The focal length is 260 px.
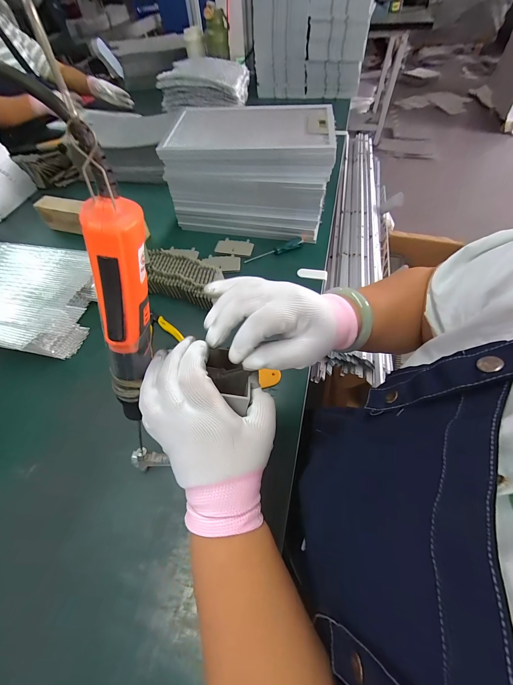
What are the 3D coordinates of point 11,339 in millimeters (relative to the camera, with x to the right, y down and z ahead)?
(-399, -6, 427)

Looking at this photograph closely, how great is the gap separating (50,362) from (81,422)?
0.453 feet

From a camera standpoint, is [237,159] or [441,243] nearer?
[237,159]

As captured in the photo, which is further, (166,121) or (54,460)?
(166,121)

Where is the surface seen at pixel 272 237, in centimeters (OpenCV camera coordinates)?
(3.8, -24.9, 61.9)

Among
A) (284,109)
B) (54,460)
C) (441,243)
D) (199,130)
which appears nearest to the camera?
(54,460)

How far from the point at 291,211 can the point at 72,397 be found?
54.0 centimetres

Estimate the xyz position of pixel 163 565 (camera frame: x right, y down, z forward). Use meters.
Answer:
(-0.110, 0.264, 0.310)

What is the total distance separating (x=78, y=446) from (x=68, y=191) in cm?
82.8

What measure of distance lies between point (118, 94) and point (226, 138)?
2.623 feet

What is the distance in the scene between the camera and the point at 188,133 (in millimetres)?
683

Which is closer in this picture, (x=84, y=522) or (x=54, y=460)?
(x=84, y=522)

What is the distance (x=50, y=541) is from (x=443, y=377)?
1.573 feet

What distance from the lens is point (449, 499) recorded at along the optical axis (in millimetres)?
154

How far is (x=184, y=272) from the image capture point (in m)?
0.514

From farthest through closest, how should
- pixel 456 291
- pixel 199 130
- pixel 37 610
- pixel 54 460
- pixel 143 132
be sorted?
pixel 143 132 > pixel 199 130 > pixel 54 460 > pixel 37 610 > pixel 456 291

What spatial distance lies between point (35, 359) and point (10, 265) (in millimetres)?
237

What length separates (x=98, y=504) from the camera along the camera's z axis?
13.90 inches

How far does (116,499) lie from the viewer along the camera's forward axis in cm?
35.6

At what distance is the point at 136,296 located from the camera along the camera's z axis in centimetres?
18.7

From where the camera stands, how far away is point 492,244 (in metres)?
0.259

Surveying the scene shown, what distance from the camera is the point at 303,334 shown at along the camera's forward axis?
227 millimetres

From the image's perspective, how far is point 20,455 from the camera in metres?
0.386
